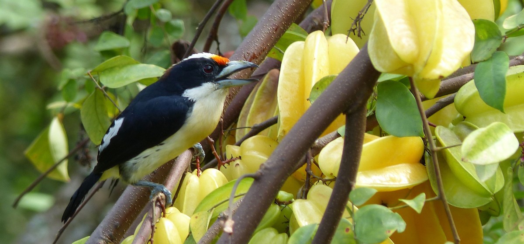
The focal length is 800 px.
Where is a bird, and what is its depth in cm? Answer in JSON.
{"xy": [164, 123], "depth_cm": 57.4}
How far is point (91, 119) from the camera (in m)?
0.602
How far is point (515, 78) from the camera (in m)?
0.441
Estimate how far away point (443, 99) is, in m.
0.461
